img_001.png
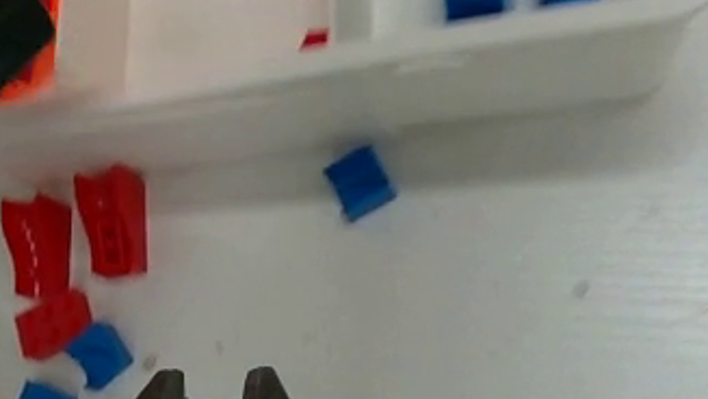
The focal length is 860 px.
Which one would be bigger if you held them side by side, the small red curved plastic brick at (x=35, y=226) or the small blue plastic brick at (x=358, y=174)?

the small red curved plastic brick

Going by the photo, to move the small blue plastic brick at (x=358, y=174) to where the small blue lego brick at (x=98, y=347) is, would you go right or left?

left

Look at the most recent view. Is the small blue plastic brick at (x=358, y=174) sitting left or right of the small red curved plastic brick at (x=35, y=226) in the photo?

right

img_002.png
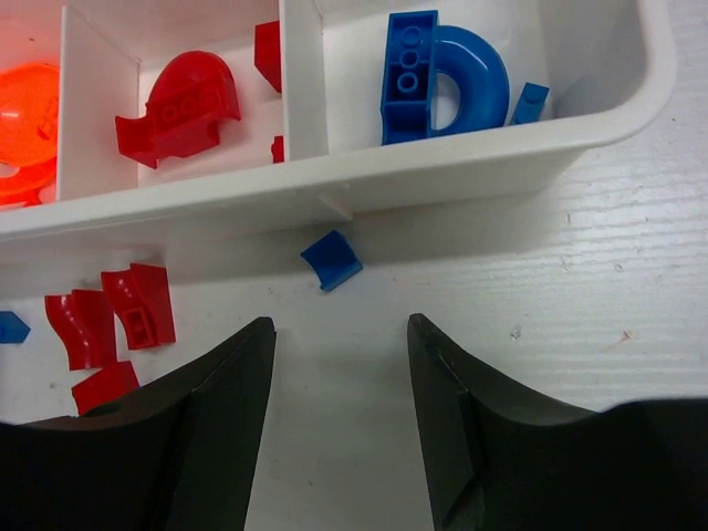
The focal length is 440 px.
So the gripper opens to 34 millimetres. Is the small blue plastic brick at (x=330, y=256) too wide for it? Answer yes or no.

no

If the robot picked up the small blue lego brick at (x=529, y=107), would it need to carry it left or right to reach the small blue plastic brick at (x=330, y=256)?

left

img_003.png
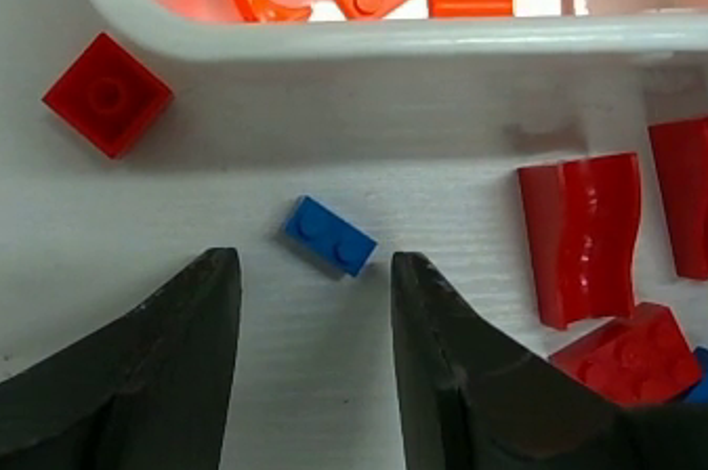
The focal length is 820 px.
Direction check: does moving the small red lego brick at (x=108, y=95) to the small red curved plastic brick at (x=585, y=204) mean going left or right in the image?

right

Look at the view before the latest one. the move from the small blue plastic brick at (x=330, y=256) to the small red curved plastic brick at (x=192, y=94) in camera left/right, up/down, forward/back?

left: 51 millimetres, up: 60 millimetres, forward: 2 millimetres

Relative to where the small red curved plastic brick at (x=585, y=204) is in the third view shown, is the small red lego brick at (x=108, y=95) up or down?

up

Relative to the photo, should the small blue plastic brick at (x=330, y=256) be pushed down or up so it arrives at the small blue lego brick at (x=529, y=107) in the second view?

up

